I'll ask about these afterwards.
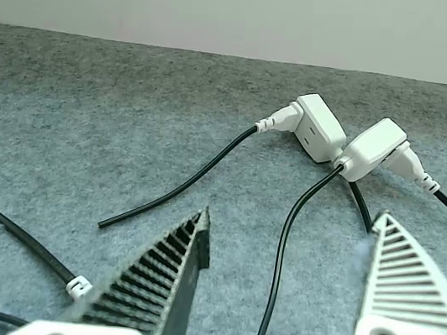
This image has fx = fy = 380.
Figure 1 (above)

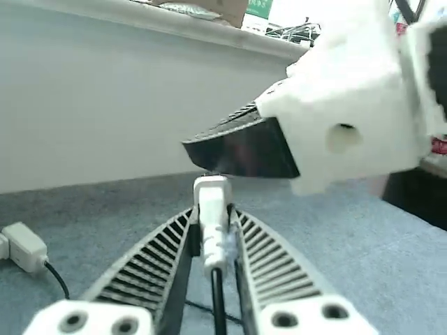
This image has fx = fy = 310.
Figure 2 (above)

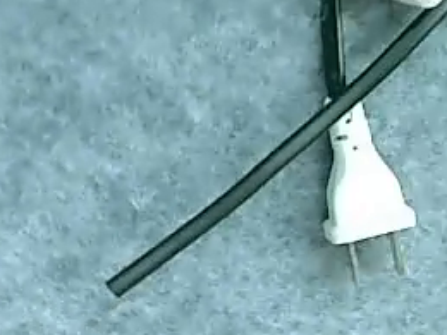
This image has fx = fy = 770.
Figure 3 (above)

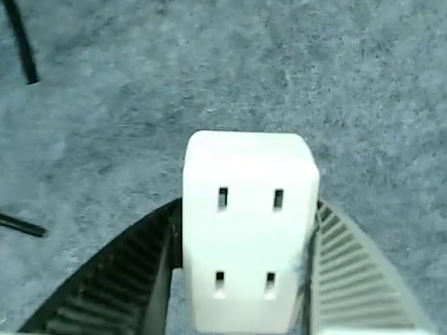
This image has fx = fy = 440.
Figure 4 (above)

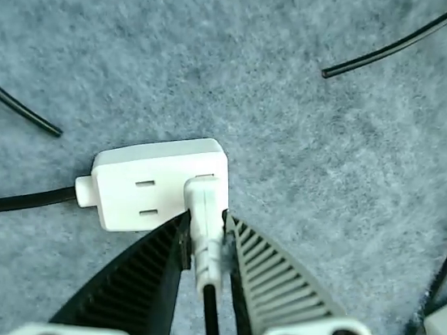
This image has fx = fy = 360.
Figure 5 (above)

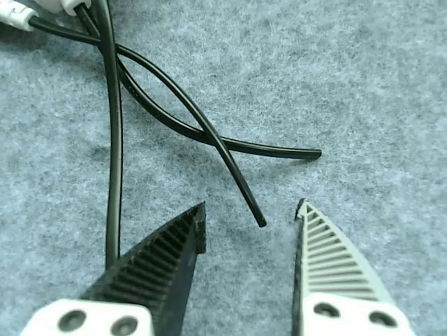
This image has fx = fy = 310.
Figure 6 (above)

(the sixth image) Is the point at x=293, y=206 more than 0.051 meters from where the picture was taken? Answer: Yes.
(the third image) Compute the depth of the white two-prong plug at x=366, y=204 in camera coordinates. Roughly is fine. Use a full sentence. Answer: The white two-prong plug at x=366, y=204 has a depth from the camera of 0.21 meters.
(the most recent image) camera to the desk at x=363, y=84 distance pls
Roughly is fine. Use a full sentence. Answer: From the lens, the desk at x=363, y=84 is about 0.13 meters away.
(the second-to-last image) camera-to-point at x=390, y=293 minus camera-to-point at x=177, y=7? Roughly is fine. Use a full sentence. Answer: The depth gap between the point at x=177, y=7 and the farther point at x=390, y=293 is 0.07 meters.
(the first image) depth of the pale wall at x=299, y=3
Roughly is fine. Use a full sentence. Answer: The camera depth at the pale wall at x=299, y=3 is 0.36 meters.
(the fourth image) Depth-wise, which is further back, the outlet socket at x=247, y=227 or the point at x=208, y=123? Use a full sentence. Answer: Comparing the outlet socket at x=247, y=227 with the point at x=208, y=123, the object at greater depth is the point at x=208, y=123.
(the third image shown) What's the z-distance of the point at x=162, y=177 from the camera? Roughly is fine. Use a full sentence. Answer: From the look of it, the point at x=162, y=177 is 0.21 meters from the camera.
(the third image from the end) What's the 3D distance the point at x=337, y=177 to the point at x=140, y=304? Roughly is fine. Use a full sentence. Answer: The straight-line distance between the point at x=337, y=177 and the point at x=140, y=304 is 0.12 meters.
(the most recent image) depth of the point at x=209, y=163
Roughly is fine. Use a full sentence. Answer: Looking through the camera, the point at x=209, y=163 is about 0.13 meters away.
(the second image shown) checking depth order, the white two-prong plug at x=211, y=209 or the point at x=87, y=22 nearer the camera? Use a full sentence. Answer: Comparing how far the white two-prong plug at x=211, y=209 and the point at x=87, y=22 are from the camera, the nearer is the white two-prong plug at x=211, y=209.
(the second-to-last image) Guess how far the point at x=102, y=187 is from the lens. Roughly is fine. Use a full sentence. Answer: Along the camera's viewing axis, the point at x=102, y=187 is 0.15 meters out.
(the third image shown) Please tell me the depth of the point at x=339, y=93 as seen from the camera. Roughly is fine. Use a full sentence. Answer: Relative to the camera, the point at x=339, y=93 sits at a depth of 0.21 meters.
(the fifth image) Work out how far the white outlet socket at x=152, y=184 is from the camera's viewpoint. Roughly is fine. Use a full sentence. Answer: The white outlet socket at x=152, y=184 lies at roughly 0.15 meters from the camera.
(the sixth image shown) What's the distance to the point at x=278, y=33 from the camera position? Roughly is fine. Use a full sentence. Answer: The point at x=278, y=33 sits 0.13 meters from the camera.
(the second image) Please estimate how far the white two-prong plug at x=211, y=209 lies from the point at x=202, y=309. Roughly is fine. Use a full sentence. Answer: The straight-line distance between the white two-prong plug at x=211, y=209 and the point at x=202, y=309 is 0.23 meters.
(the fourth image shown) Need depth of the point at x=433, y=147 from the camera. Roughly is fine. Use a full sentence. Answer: The z-distance from the camera to the point at x=433, y=147 is 0.18 meters.
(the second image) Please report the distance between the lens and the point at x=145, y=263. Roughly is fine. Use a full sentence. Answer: Measured from the camera, the point at x=145, y=263 is 0.09 meters away.
